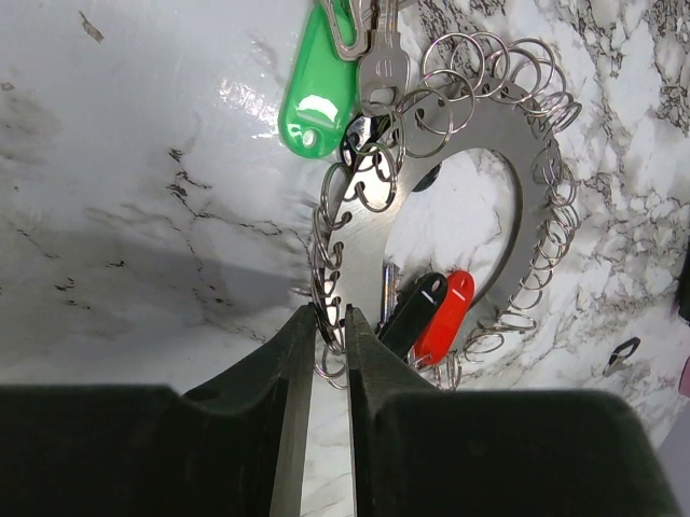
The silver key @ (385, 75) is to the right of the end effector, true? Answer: Yes
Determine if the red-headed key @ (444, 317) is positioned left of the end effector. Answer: No
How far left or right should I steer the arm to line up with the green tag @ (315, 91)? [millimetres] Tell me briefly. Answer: About 4 mm to the left, I think.
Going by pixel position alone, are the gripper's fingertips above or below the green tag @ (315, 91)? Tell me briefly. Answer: The gripper's fingertips appear below the green tag @ (315, 91) in the 2D image.
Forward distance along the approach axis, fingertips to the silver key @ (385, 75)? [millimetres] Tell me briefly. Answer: Around 53 mm to go.
